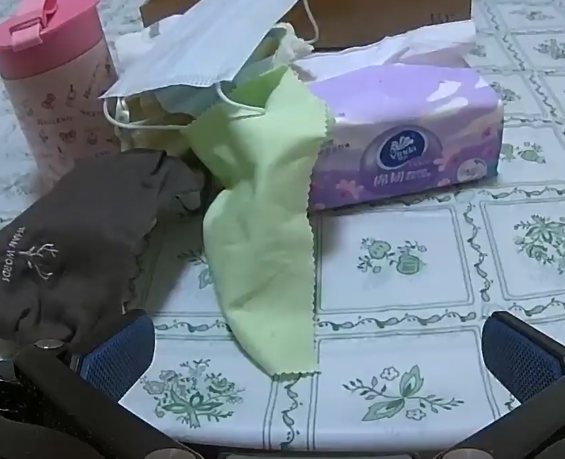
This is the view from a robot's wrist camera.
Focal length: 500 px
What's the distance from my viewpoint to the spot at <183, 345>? 26.1 cm
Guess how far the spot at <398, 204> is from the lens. 30.8 cm
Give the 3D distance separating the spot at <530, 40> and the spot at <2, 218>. 51.9 cm
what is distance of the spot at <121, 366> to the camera 11.3 cm
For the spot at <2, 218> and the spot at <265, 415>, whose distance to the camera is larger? the spot at <2, 218>
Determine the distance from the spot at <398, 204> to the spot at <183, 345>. 15.3 cm
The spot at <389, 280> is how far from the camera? 27.0 cm
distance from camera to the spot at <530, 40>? 45.2 cm
